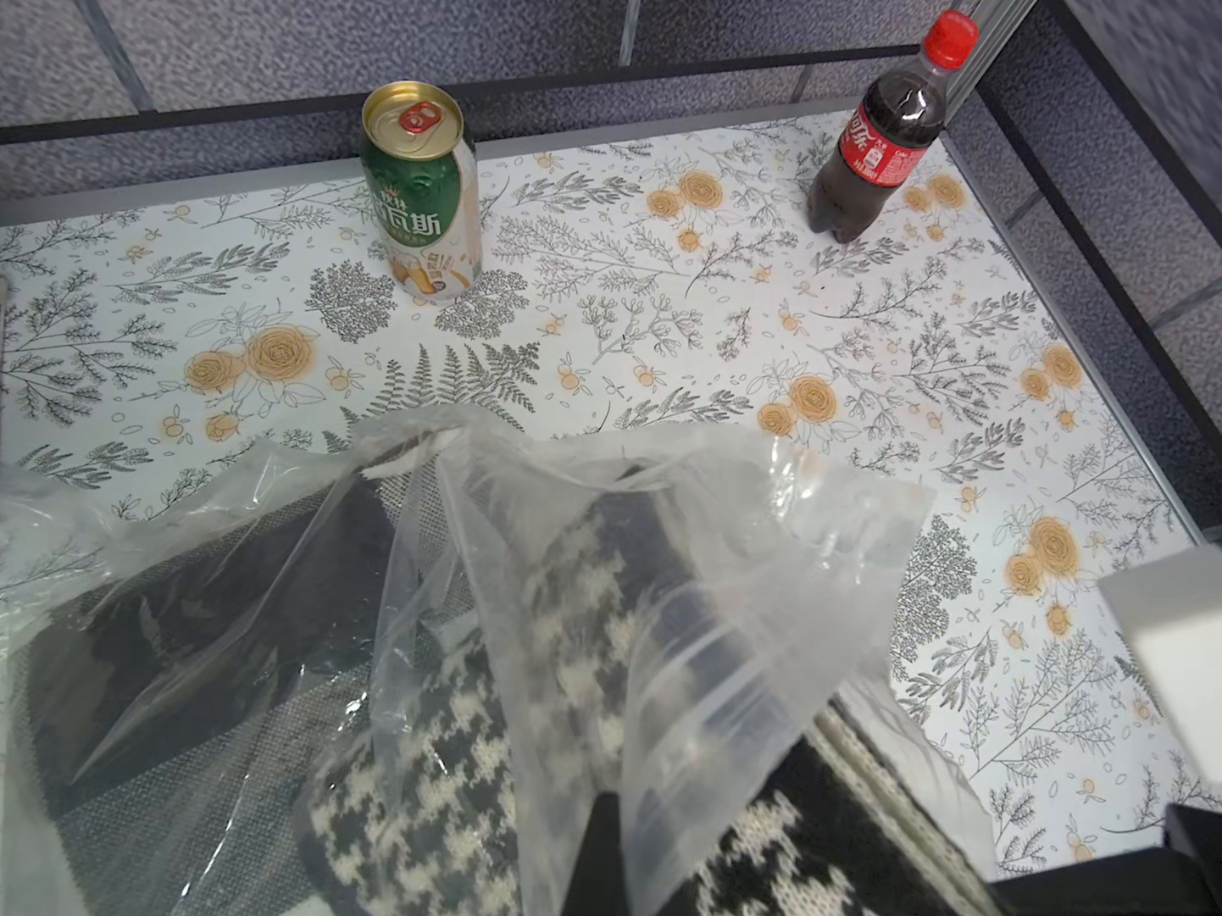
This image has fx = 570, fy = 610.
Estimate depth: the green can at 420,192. Roughly 32.1 centimeters
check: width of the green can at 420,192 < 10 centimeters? Yes
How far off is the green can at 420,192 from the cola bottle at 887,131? Roughly 33.7 centimeters
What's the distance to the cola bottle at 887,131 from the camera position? Roughly 41.9 centimeters
